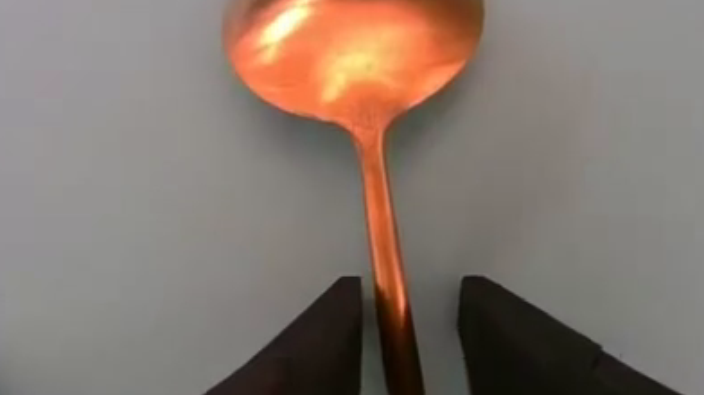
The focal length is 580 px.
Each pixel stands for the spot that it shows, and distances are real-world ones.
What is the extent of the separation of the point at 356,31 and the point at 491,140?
36mm

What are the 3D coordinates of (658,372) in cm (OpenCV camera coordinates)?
(5.8, 3.3, 10.9)

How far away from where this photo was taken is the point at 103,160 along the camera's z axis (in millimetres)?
122

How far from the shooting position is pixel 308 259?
4.56 inches

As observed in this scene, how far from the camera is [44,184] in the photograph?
0.121m

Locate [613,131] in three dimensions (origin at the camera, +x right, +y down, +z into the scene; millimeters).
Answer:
(53, -13, 118)

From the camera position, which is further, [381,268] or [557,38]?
[557,38]

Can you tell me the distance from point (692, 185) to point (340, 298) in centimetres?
7.6

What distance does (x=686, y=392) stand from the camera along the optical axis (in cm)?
10.8

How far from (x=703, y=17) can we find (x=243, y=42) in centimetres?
9.5

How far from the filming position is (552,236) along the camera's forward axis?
0.375 ft

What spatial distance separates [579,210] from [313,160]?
5.4 centimetres

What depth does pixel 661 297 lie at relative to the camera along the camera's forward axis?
111mm

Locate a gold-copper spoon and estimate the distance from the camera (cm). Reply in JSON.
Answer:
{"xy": [360, 40], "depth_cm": 10.3}

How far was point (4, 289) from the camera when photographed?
0.118 metres

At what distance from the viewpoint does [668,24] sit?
12.1 centimetres

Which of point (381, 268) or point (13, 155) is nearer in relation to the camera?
point (381, 268)
